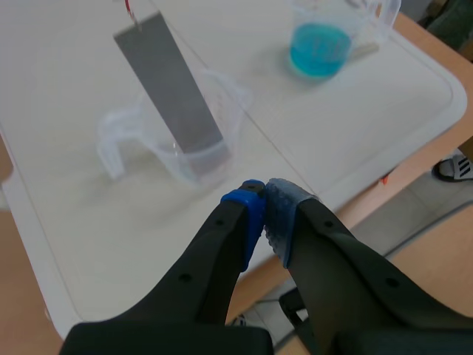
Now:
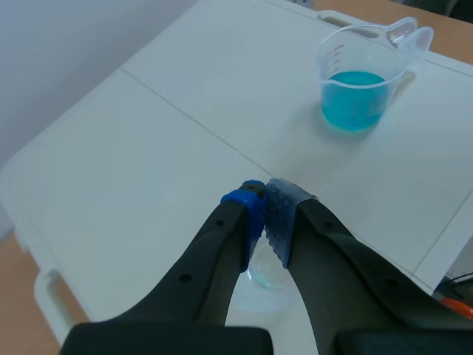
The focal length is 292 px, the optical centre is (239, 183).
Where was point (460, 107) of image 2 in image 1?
[405, 82]
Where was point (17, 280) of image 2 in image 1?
out of view
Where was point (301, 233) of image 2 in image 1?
on the gripper
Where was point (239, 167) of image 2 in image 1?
[201, 80]
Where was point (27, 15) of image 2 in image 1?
out of view
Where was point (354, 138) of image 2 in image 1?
[310, 82]
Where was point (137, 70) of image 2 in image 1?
out of view
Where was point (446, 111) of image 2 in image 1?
[393, 82]
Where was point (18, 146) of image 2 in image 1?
out of view
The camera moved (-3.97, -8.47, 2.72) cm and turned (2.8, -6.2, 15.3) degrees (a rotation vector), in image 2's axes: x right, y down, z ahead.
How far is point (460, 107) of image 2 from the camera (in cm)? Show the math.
Match in image 1: (405, 82)
Lens distortion: small
Without the rotation = (405, 82) rotated by (-2.8, 6.2, -15.3) degrees = (412, 46)
Disparity in y = 46 − 107 = -61 px
Pixels from centre = 46 − 183 = -137 px
Depth = (focal length × move down − pixels from centre × move ahead) / disparity = (292 × (-8.47) − (-137) × 2.72) / (-61) = (-2473.24 − (-372.64)) / (-61) = -2100.6 / (-61) = 34.4 cm
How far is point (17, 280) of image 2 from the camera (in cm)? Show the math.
Match in image 1: out of view, so can't triangulate
Estimated depth ≈ 60.3 cm
